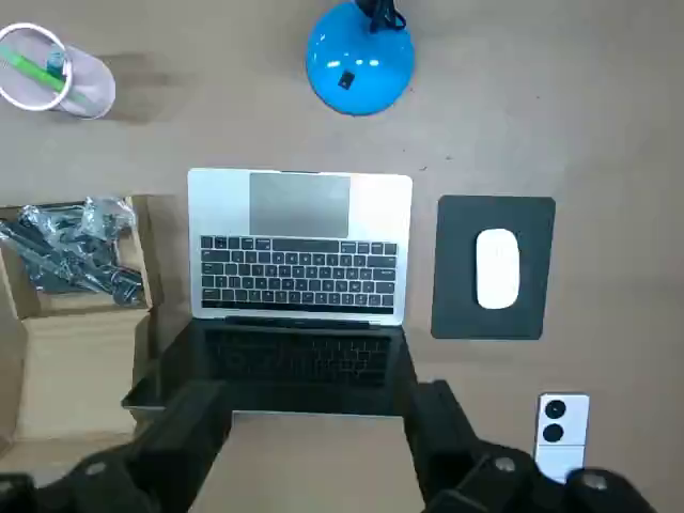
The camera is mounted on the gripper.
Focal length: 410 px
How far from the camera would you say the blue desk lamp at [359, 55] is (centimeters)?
52.9

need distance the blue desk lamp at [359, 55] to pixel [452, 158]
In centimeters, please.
18.2

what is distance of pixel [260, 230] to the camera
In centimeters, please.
57.2

